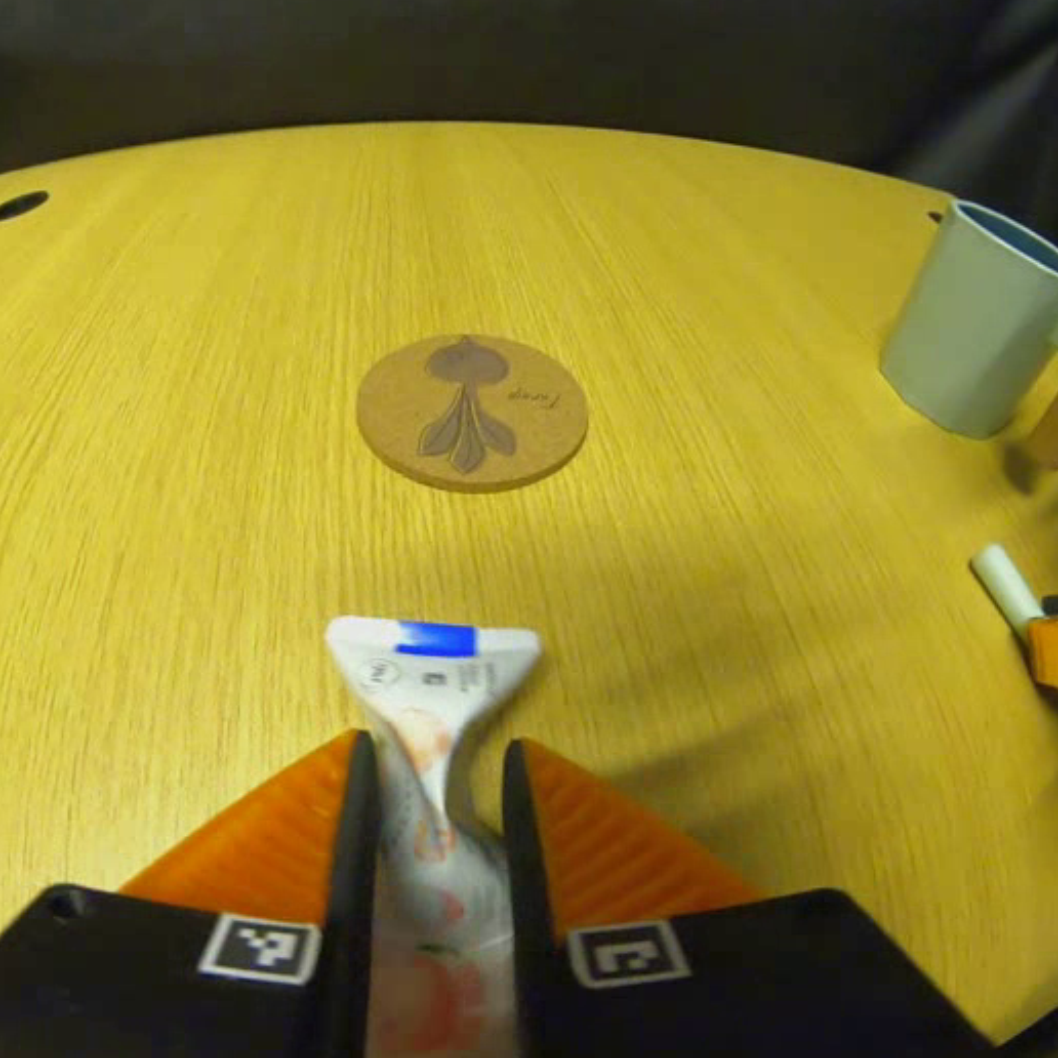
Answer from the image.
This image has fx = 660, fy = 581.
> What width must the gripper clear to close on the round cork coaster, in centimetres?
8.4 cm
> I want to know how far the white toothpaste tube at 433,673 is from the round cork coaster at 470,407. Report lengths in centimetres.
12.1 cm
> Given the round cork coaster and the white toothpaste tube, return the one closer to the camera.
the white toothpaste tube
